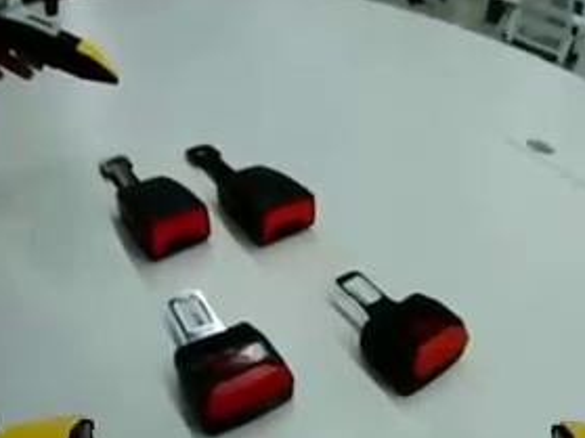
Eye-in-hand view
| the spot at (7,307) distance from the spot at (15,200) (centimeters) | 13.6 |
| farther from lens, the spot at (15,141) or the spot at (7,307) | spot at (15,141) |
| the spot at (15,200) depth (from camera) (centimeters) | 35.0 |
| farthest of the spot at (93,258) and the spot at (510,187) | spot at (510,187) |
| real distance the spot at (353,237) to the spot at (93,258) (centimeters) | 19.8 |
